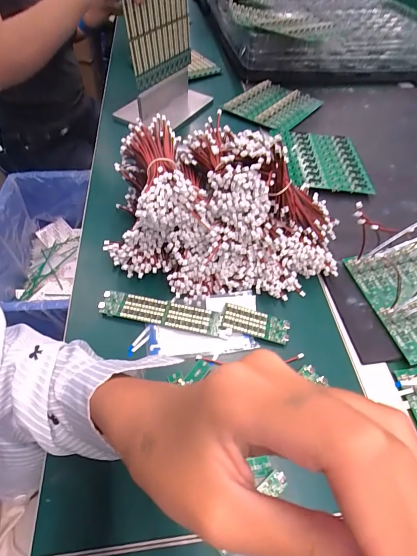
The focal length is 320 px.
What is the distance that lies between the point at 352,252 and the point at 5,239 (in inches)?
27.95

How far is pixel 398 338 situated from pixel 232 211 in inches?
10.32

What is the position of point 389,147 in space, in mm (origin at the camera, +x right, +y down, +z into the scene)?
(394, -283, 692)

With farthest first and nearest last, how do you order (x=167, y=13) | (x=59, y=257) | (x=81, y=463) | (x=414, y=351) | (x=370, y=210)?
(x=59, y=257) → (x=167, y=13) → (x=370, y=210) → (x=414, y=351) → (x=81, y=463)

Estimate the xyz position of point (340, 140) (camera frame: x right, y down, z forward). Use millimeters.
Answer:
(265, -276, 640)

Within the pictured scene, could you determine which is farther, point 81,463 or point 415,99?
point 415,99

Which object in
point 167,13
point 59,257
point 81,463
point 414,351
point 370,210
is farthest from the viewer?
point 59,257

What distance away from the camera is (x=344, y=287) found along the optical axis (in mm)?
449

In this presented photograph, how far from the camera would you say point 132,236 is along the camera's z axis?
391 mm

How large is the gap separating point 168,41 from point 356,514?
80.9 centimetres

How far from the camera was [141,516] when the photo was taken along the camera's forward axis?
0.292m

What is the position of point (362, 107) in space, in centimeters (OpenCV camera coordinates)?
(37.1, -41.0, 76.5)

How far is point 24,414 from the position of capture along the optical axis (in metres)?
0.243

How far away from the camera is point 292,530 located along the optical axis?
9.6 centimetres

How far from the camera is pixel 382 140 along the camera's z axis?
0.710 m

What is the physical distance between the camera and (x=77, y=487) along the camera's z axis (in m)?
0.302

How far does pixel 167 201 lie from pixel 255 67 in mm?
596

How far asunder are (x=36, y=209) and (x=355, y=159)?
0.769 meters

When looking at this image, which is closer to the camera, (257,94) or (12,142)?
(257,94)

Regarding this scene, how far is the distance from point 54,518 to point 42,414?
4.92 inches

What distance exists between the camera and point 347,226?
1.626 feet

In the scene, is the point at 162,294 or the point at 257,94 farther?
the point at 257,94

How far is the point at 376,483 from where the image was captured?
2.75 inches
